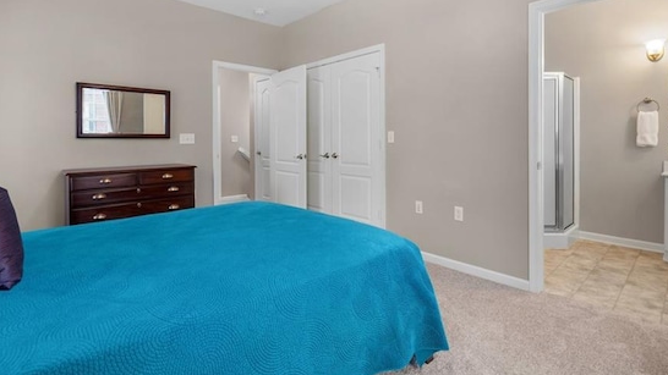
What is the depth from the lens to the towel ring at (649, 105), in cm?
360.4
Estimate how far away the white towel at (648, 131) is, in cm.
354.5
